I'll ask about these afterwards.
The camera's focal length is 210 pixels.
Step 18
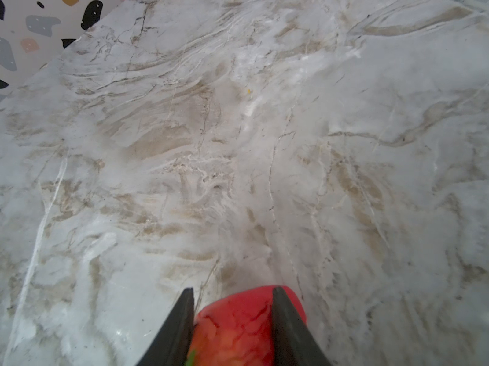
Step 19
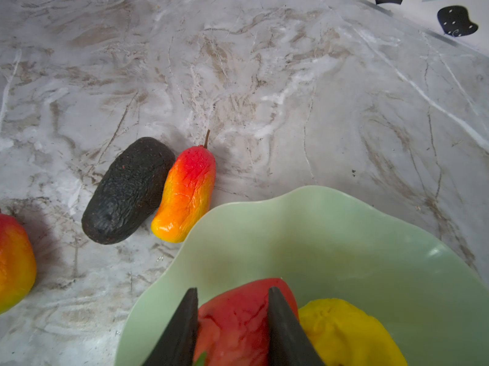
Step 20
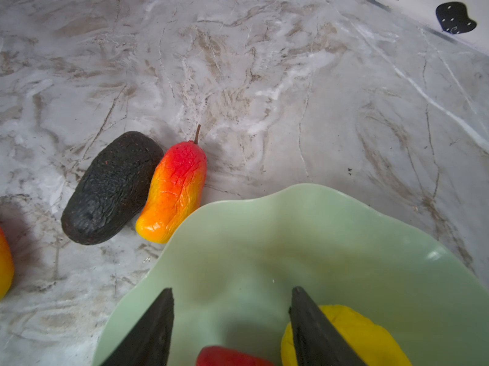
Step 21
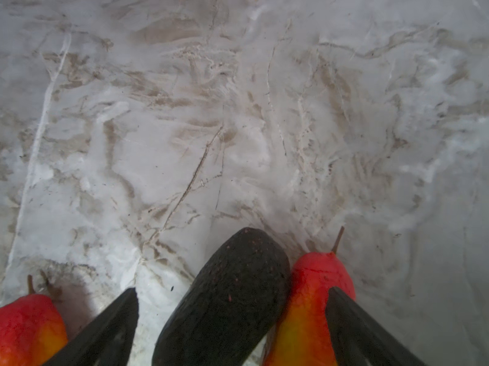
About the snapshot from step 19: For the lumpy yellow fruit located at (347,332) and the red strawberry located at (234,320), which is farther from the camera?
lumpy yellow fruit

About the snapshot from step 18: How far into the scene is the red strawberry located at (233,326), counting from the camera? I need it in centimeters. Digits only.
7.3

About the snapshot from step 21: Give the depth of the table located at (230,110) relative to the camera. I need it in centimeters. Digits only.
17.7

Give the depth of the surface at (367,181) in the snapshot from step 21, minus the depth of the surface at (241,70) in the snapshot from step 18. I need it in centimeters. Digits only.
-3.0

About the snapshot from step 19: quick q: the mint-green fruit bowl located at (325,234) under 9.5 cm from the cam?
No

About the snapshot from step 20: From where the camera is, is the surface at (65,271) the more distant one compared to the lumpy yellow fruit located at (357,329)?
Yes

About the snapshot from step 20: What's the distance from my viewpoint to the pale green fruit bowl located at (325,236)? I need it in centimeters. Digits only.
14.4

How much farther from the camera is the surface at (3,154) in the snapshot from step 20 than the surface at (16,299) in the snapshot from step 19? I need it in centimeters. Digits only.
4.3

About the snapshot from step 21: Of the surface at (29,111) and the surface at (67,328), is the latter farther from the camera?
No

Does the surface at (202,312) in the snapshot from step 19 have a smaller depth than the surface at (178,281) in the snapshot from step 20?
Yes

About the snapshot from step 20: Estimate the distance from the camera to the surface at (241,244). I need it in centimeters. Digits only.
14.3

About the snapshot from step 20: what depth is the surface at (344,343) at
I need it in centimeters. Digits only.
6.5

